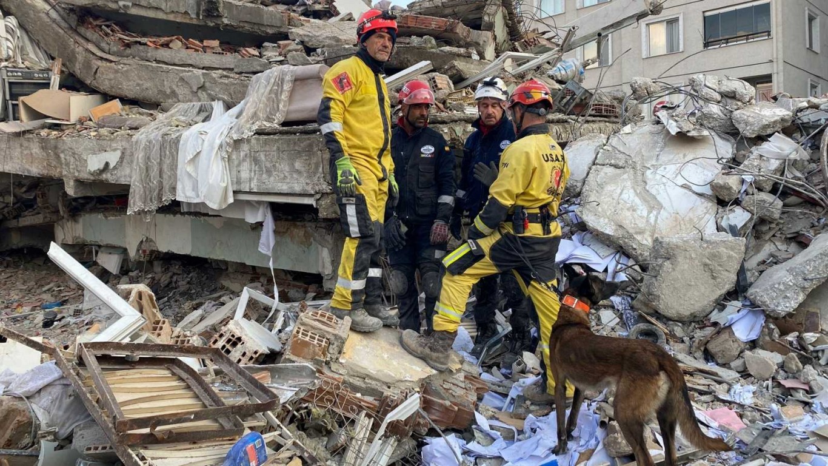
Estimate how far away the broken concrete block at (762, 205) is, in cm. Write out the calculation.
Opposite edges: (743, 197), (781, 212)
Actual size ≈ 35.9 cm
Size in the image = √((781 - 743)² + (212 - 197)²) = 41 px
Focal length ≈ 590 px
Depth = focal length · actual size / size in the image = 590 · 35.9 / 41 = 516.6 cm
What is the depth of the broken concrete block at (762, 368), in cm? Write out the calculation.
Opposite edges: (746, 366), (776, 366)
Actual size ≈ 22.0 cm
Size in the image = 776 - 746 = 30 px
Depth = focal length · actual size / size in the image = 590 · 22.0 / 30 = 432.7 cm
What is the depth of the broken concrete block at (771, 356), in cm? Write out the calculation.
Opposite edges: (754, 349), (781, 365)
Actual size ≈ 23.1 cm
Size in the image = √((781 - 754)² + (365 - 349)²) = 31 px
Depth = focal length · actual size / size in the image = 590 · 23.1 / 31 = 439.6 cm
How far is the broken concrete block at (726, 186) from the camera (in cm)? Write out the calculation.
Opposite edges: (709, 186), (742, 186)
Actual size ≈ 29.3 cm
Size in the image = 742 - 709 = 33 px
Depth = focal length · actual size / size in the image = 590 · 29.3 / 33 = 523.8 cm
